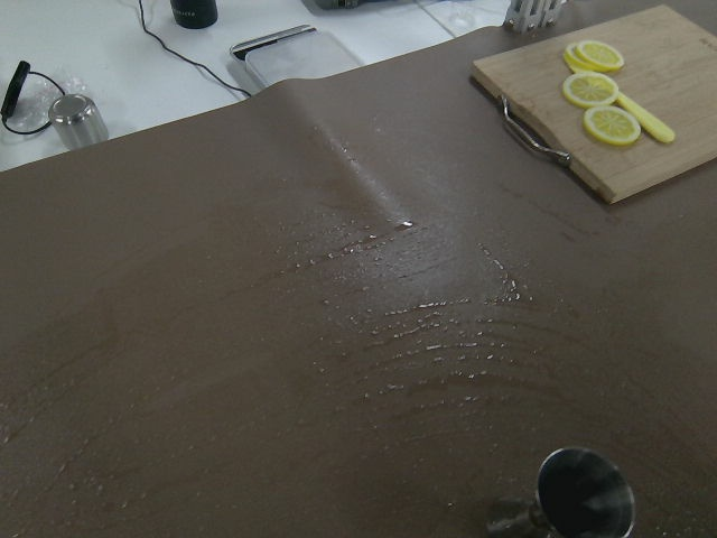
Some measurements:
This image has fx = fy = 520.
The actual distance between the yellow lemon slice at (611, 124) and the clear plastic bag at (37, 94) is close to 0.74 meters.
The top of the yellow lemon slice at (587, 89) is 0.03 meters above the tabletop.
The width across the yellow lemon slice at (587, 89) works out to 0.06 meters.
